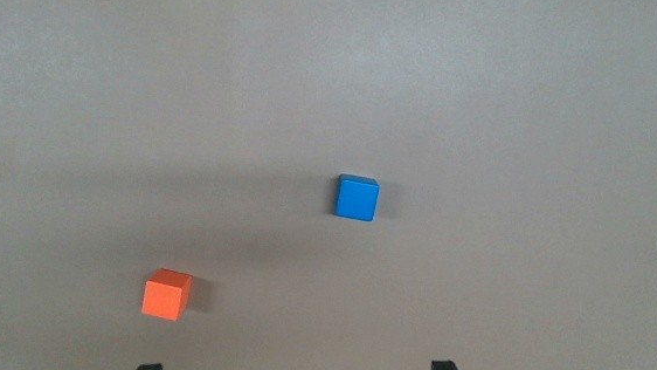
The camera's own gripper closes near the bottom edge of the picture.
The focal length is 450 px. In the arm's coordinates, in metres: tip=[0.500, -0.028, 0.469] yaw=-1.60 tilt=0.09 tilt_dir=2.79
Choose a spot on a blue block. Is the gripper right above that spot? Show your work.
Blue block: pixel (357, 191)
Going straight down, the gripper lands at: (326, 177)
Error right in the image ≈ 0.040 m
Error up in the image ≈ -0.012 m
Image right, in the arm's axes = (cos(yaw), sin(yaw)) = (cos(-1.60), sin(-1.60)) = (-0.029, -1.000)
Image up, in the arm's axes = (-sin(yaw), cos(yaw)) = (1.000, -0.029)
Move = error right × image right + error up × image up = 0.040 × (-0.029, -1.000) + (-0.012) × (1.000, -0.029) = (-0.013, -0.040) m
Target = tip + move = (0.500, -0.028) + (-0.013, -0.040) = (0.487, -0.068) m
Length of the move = √((-0.013)² + (-0.040)²) = 0.042 m
Lined up (within 0.02 m)? 0.042 ≥ 0.02, so no
